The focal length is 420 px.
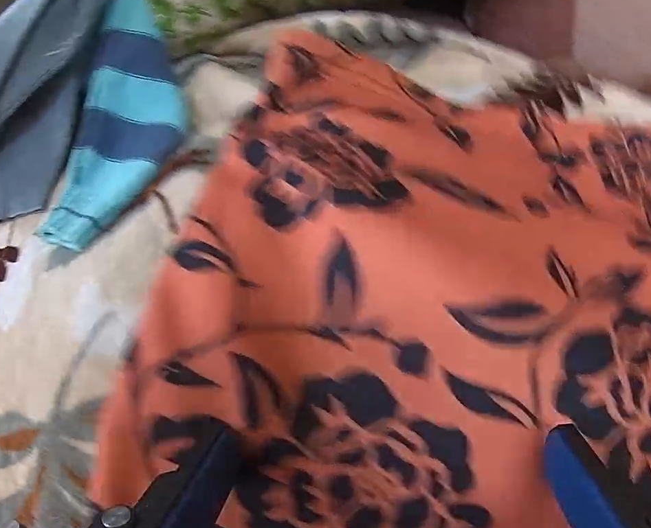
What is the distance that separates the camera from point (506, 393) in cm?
11.2

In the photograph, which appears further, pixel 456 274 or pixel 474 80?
pixel 474 80

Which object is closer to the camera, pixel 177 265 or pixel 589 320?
pixel 589 320

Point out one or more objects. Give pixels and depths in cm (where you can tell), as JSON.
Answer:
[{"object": "blue striped garment", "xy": [129, 117], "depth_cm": 28.6}, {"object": "orange floral cloth", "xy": [459, 323], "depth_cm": 12.4}, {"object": "grey cloth", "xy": [12, 69]}]

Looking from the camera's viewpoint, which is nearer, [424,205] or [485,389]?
[485,389]

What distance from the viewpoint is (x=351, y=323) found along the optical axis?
0.437 ft

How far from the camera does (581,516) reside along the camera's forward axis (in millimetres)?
70

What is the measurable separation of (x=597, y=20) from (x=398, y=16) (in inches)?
7.55

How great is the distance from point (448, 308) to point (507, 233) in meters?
0.042

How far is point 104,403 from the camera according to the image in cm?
15.9

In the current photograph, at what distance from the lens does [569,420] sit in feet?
0.336

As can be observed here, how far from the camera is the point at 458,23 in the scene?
0.390 metres

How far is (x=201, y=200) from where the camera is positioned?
16.4 centimetres

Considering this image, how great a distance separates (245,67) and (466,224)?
0.257 m

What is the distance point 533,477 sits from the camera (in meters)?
0.100

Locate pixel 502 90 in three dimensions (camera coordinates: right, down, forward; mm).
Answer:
(115, -122, 254)

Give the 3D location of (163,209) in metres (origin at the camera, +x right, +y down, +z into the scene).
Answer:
(-0.092, -0.032, 0.228)

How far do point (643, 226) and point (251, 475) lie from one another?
18.1 centimetres
